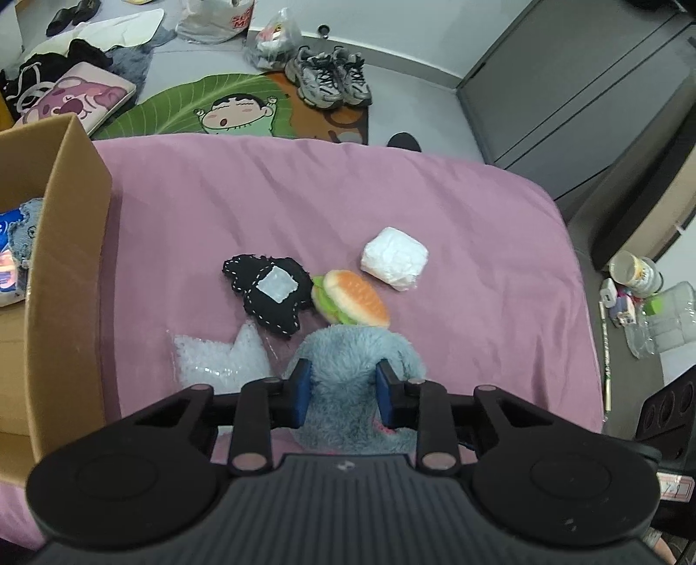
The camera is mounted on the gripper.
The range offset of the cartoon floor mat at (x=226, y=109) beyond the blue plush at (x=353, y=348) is sixty-three centimetres.
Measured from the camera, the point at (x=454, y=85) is one hundred sixteen centimetres away.
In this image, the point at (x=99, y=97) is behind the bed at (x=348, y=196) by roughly thirty centimetres.
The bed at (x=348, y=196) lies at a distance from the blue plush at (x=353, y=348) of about sixteen centimetres.
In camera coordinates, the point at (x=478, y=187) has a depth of thirty-two centimetres.
